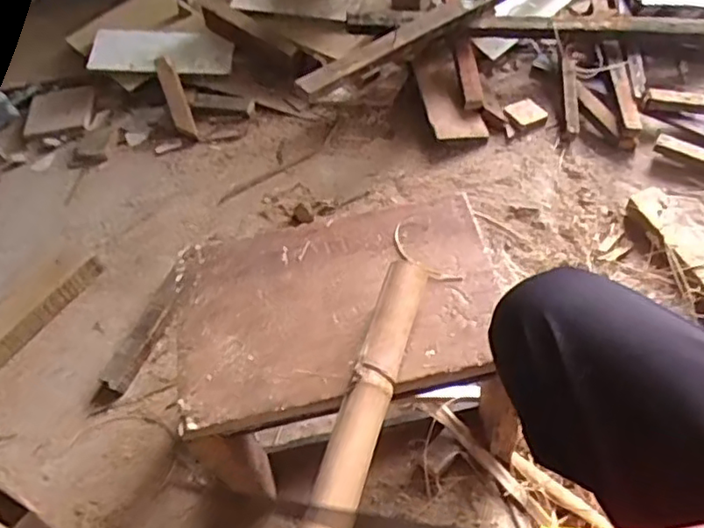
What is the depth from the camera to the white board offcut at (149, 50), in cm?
122.3
